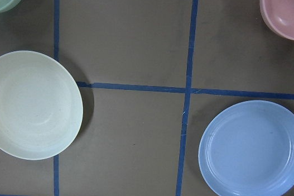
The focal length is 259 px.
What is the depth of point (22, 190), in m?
0.534
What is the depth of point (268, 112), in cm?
47.8
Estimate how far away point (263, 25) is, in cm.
45.8
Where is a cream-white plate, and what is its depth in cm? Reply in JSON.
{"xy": [29, 104], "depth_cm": 49.3}
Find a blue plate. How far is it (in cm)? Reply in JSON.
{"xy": [252, 152], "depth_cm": 50.0}
